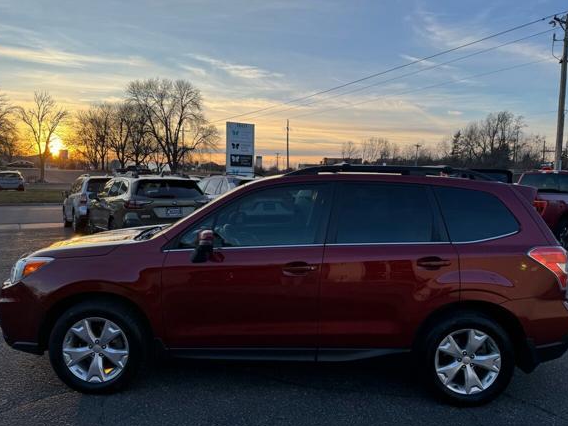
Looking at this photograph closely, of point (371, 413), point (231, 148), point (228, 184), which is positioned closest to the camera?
point (371, 413)

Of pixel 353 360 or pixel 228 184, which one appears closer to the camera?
pixel 353 360

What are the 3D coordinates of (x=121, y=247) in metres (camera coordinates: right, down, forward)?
(-1.27, 0.27, 3.66)

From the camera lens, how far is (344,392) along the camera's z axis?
3.75 metres

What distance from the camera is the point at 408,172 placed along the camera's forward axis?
154 inches

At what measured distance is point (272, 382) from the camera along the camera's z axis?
391 centimetres

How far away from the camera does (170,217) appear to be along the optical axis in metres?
9.45

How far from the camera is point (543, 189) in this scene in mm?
10836

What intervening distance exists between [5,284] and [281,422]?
248 centimetres

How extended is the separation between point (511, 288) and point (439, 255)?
1.98 ft

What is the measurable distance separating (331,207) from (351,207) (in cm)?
16

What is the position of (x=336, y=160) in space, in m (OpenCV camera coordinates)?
(1.48, -1.48, 13.02)

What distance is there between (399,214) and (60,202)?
996 inches

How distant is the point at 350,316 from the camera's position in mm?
3532

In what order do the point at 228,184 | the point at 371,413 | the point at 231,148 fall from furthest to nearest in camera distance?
1. the point at 231,148
2. the point at 228,184
3. the point at 371,413

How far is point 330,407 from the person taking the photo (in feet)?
11.5

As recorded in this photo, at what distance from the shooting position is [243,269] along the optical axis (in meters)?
3.51

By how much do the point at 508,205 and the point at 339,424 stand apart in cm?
215

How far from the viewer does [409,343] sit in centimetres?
358

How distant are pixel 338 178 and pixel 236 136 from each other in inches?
1009

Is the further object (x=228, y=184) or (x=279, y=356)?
(x=228, y=184)

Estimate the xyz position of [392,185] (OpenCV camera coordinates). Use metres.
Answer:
(0.88, -0.22, 3.75)
